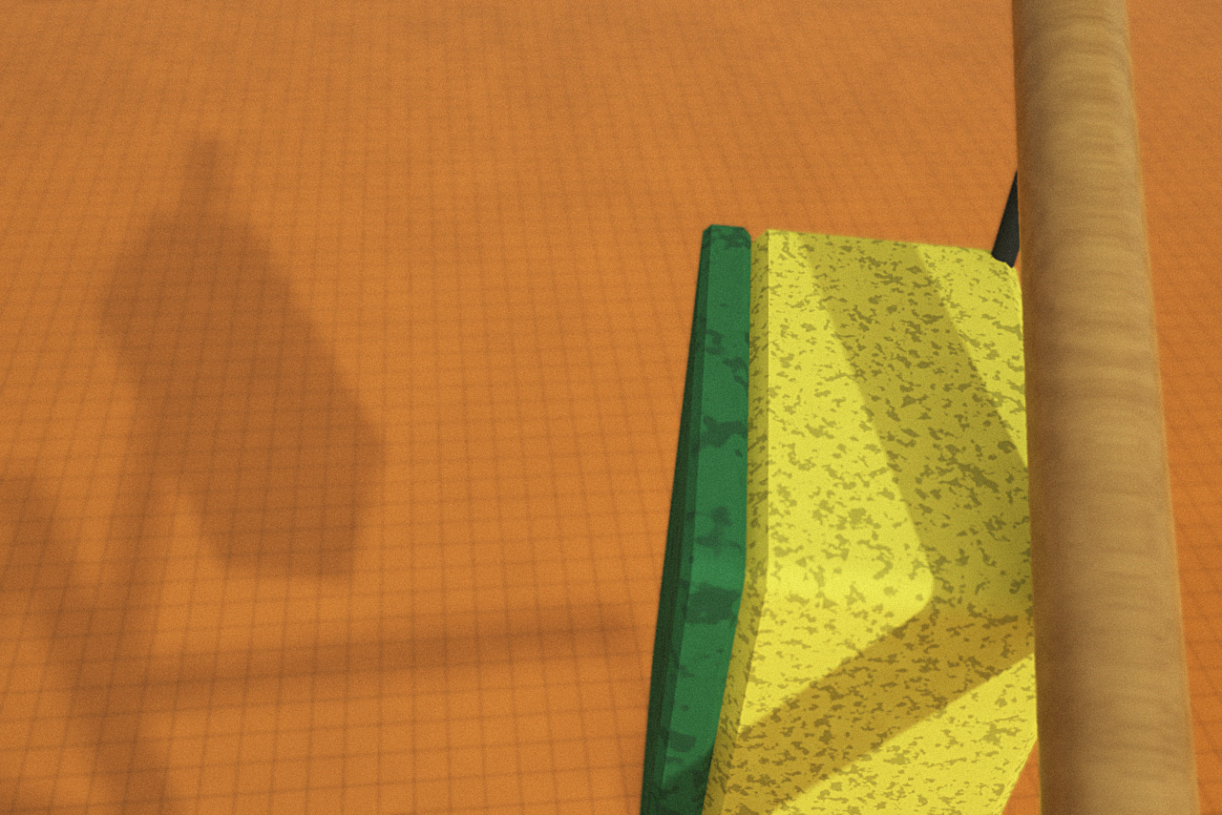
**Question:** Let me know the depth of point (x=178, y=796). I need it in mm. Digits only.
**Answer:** 376

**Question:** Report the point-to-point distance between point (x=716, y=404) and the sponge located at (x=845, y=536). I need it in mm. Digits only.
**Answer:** 21

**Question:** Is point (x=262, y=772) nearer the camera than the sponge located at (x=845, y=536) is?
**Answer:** no

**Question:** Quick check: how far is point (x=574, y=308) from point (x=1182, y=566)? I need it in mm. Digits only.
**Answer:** 253

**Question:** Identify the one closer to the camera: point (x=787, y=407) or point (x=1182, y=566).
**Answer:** point (x=787, y=407)

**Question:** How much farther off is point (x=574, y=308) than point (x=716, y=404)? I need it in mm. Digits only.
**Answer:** 414

